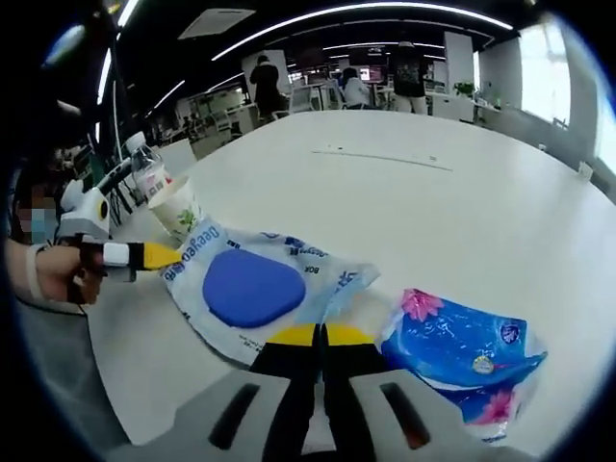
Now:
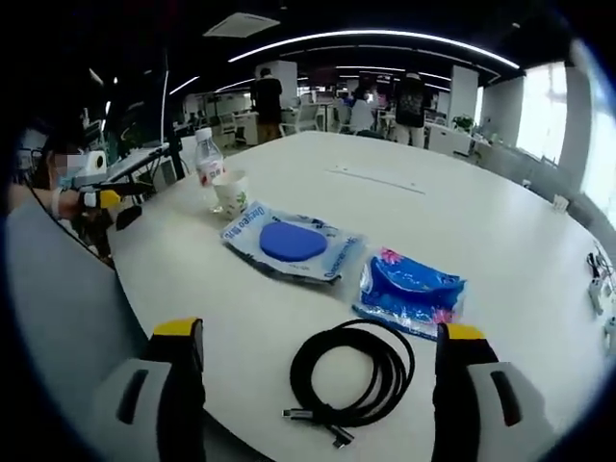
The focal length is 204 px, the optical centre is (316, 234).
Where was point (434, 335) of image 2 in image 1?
[477, 437]
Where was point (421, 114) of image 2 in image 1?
[420, 82]
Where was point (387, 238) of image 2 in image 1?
[411, 258]
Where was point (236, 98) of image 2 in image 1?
[230, 94]
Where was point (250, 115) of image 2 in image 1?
[243, 108]
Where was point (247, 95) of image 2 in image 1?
[239, 90]
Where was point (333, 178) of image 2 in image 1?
[324, 163]
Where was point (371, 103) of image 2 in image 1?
[365, 79]
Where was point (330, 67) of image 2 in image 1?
[318, 50]
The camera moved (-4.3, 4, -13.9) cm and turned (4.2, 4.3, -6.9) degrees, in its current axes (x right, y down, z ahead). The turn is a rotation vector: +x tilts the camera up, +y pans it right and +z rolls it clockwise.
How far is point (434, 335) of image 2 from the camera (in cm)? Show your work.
In image 1: (477, 437)
Lens distortion: too large to triangulate
Estimated depth ≈ 18.0 cm
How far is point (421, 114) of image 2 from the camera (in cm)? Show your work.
In image 1: (420, 82)
Lens distortion: too large to triangulate
Estimated depth ≈ 199.0 cm
